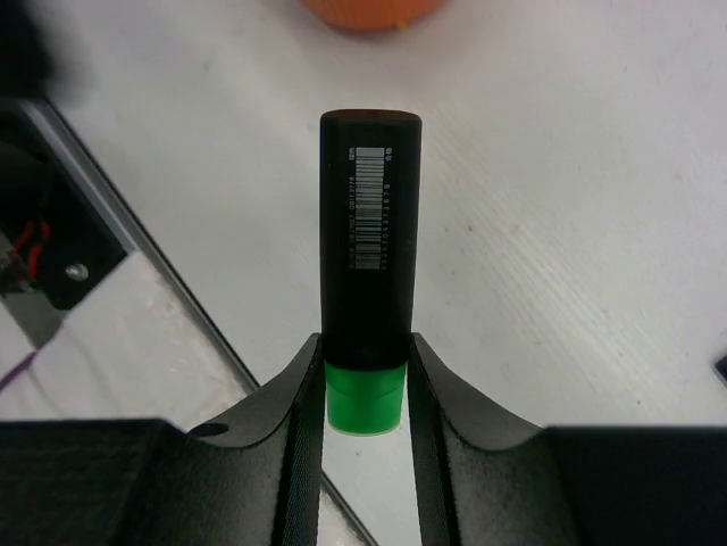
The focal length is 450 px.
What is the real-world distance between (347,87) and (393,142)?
0.777 feet

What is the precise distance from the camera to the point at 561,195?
0.292m

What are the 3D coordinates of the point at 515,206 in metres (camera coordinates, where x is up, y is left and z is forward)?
(0.049, -0.095, 0.297)

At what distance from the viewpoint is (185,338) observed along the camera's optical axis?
329mm

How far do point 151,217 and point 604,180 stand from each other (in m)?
0.325

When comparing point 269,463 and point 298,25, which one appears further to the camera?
point 298,25

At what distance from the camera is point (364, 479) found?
312 mm

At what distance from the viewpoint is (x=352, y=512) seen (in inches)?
12.30

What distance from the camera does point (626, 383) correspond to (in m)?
0.285

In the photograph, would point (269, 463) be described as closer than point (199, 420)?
Yes

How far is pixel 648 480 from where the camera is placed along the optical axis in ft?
0.102

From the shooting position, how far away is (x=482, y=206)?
301 millimetres

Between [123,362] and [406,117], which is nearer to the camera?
[406,117]

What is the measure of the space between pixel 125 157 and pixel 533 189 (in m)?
0.305

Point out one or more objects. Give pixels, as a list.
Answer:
- round orange plastic tub (369, 13)

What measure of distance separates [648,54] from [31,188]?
444mm

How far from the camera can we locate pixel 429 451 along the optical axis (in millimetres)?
86

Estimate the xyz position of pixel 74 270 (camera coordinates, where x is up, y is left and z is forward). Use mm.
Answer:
(8, 229, 340)
